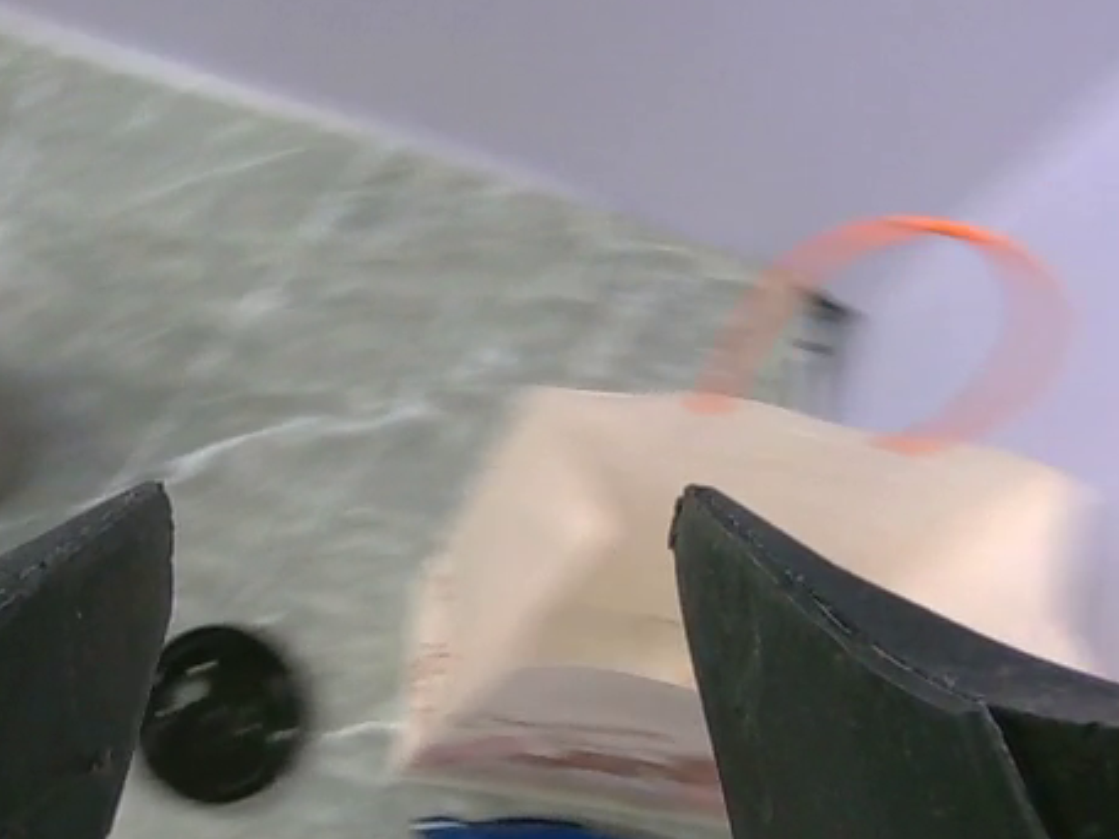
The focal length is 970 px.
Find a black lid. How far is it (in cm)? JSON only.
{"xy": [229, 707], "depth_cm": 51.0}
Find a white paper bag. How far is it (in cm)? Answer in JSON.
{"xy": [550, 683], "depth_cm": 31.9}
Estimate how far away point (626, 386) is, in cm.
64.3
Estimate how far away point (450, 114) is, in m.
0.665
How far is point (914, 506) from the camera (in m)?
0.386
